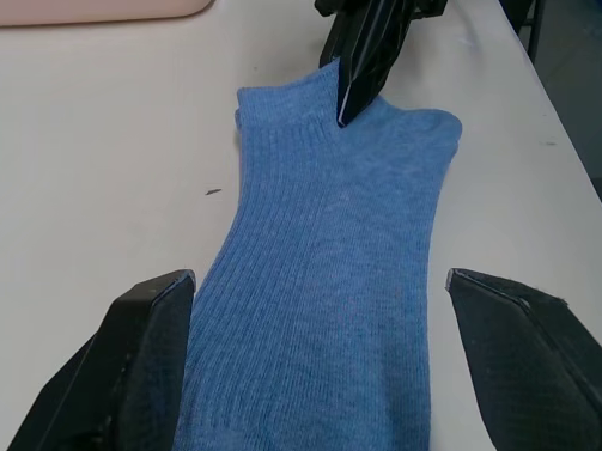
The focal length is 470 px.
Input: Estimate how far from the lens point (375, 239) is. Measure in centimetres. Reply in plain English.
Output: The z-distance from the camera to point (375, 239) is 17.9 centimeters.
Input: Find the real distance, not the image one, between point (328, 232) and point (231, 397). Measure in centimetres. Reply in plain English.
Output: Measured in 3D, the distance from point (328, 232) to point (231, 397) is 7.4 centimeters.
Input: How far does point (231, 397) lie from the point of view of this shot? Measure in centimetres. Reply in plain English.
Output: Point (231, 397) sits 13.0 centimeters from the camera.
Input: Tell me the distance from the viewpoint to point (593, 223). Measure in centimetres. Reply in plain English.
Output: From the lens, point (593, 223) is about 20.3 centimeters away.
